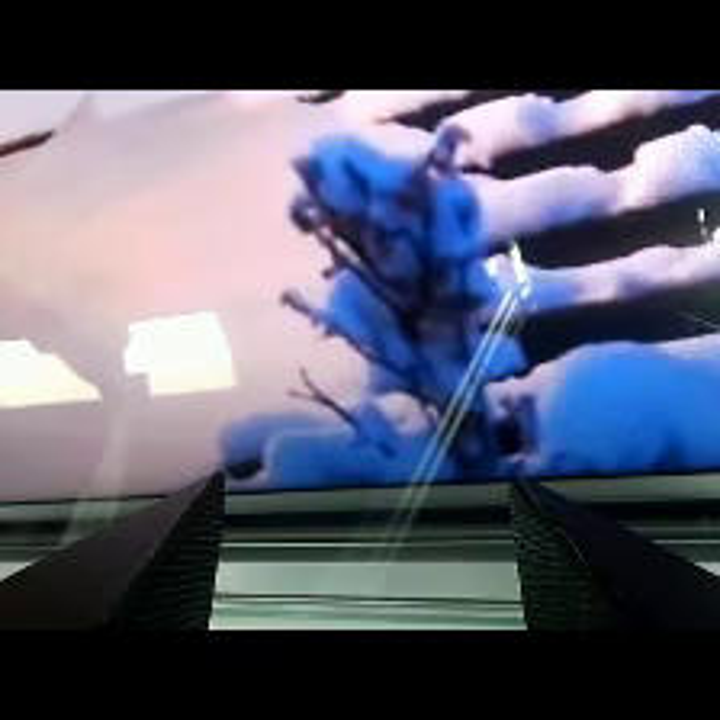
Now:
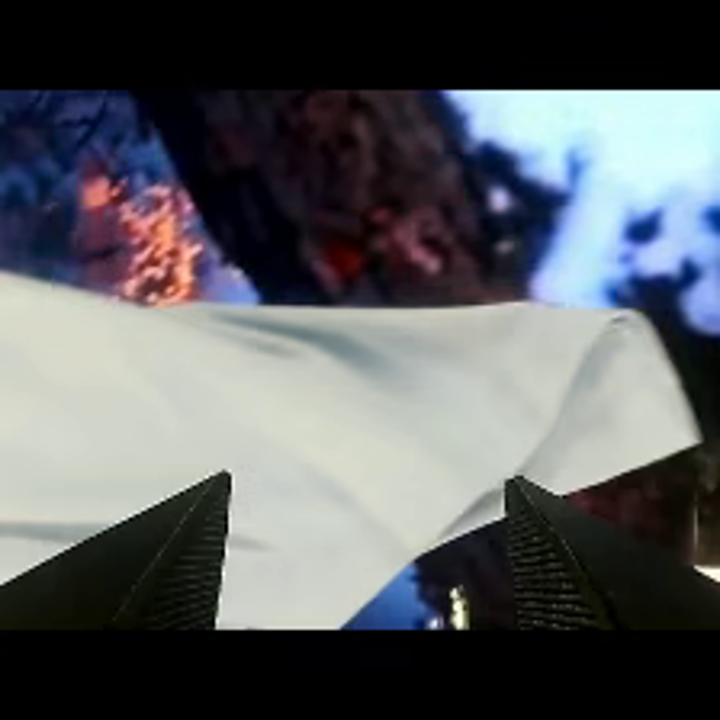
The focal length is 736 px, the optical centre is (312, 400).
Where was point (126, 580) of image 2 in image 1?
on the gripper
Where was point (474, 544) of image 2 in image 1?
out of view
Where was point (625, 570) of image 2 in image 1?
on the gripper
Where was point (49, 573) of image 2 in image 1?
on the gripper
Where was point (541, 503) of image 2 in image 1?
on the gripper
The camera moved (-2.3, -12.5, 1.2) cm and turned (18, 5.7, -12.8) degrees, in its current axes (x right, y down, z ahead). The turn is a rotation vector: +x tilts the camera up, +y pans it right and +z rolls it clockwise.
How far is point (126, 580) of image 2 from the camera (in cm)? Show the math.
Match in image 1: it moves with the camera, so can't triangulate
Depth by eye ≈ 12.6 cm
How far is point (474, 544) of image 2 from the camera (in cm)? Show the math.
Match in image 1: out of view, so can't triangulate
Depth by eye ≈ 28.8 cm
